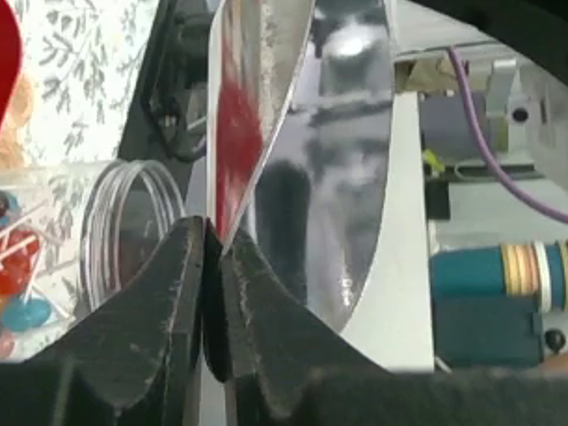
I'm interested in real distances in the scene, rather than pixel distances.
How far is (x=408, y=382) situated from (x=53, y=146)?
408mm

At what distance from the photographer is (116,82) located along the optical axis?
20.00 inches

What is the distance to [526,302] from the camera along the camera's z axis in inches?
107.61

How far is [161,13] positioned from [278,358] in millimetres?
558

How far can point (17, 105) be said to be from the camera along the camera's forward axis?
37.9cm

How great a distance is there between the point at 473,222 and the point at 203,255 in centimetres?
314.7

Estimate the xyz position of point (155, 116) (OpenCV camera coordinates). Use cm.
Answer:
(-10.1, -7.6, 56.3)

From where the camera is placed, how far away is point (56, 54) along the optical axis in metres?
0.421

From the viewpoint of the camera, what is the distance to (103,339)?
8.5 centimetres

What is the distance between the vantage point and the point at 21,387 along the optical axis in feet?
0.109

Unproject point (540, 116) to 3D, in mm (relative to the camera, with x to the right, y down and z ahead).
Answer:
(384, -148, 1125)

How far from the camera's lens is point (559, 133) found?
1029mm

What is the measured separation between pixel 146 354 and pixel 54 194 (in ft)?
0.755

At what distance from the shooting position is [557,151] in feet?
3.442

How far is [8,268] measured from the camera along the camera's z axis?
29.6cm

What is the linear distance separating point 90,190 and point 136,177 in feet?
0.068

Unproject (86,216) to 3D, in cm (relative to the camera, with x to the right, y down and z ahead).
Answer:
(-7.5, 0.1, 27.4)
